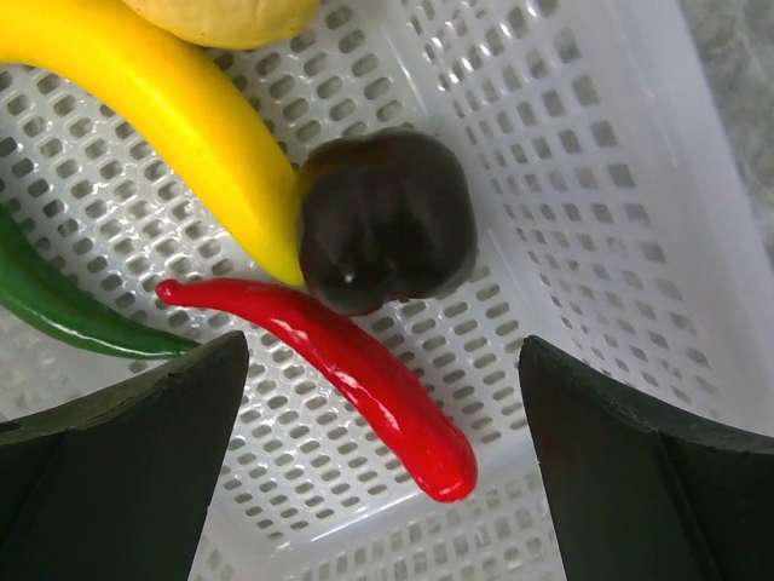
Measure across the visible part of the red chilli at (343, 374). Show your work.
True size ≈ 13.7 cm
Endpoints: (215, 280), (477, 472)
Size in pixels = √((477 - 215)² + (472 - 280)²) = 325 px
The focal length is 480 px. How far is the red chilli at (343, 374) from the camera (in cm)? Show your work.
Distance from the camera = focal length · true size / size in pixels = 480 · 13.7 / 325 = 20.2 cm
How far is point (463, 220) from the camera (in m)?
0.155
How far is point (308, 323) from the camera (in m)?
0.187
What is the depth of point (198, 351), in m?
0.126
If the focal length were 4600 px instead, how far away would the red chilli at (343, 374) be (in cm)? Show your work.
Distance from the camera = focal length · true size / size in pixels = 4600 · 13.7 / 325 = 193.9 cm
